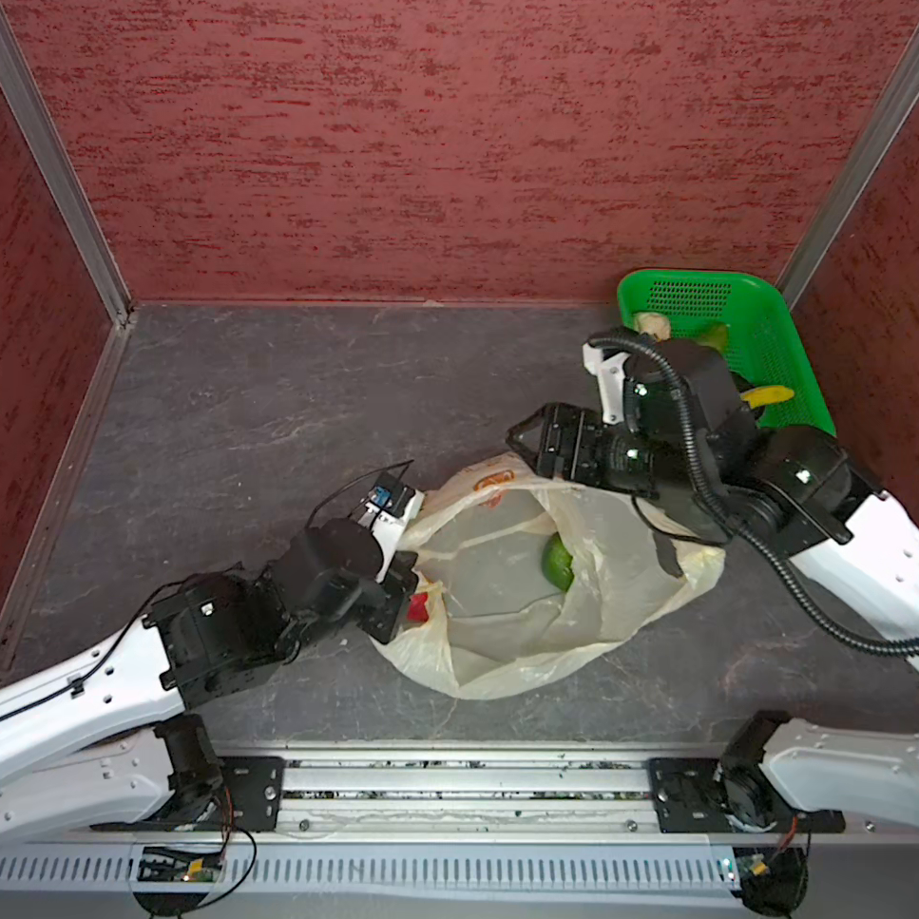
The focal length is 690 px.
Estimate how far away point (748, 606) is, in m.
0.899
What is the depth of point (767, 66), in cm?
93.4
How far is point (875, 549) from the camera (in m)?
0.431
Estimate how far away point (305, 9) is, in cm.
86.9
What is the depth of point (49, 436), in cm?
104.7
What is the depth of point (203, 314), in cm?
123.1
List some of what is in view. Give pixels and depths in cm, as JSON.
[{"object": "aluminium base rail", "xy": [567, 795], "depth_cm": 76.6}, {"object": "perforated cable duct", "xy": [93, 871], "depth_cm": 71.2}]
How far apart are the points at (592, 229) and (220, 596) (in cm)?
86.2
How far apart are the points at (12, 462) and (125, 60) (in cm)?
57.2
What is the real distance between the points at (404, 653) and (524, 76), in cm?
74.3
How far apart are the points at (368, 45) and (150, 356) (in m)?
0.621
